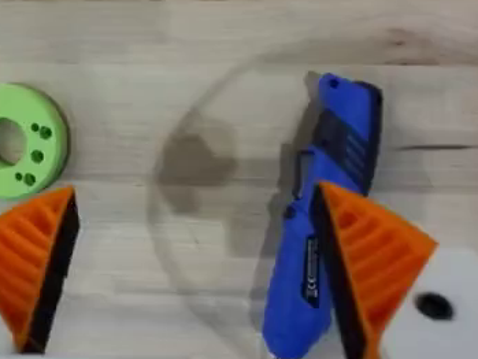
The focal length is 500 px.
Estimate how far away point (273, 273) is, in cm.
35.9
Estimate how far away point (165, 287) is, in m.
0.398
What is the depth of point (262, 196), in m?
0.381
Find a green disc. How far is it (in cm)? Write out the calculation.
Position in the image: (10, 102)
Edges: (8, 84), (8, 197)
Span in pixels = 197 - 84 = 113 px
Real span ~ 8.6 cm
Distance from the camera = focal length * real span / span in pixels = 500 * 8.6 / 113 = 38.1 cm
